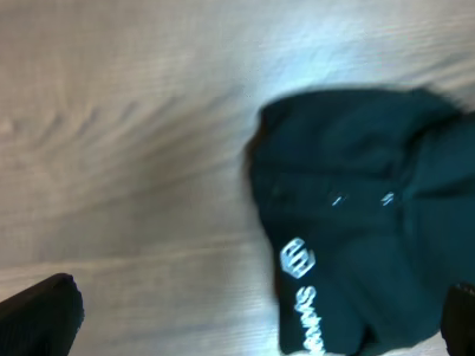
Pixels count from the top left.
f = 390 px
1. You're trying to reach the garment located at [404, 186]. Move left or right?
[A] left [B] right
B
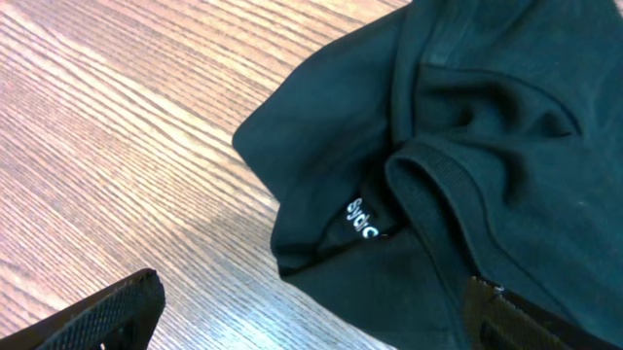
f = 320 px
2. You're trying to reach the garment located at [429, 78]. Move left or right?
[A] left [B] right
B
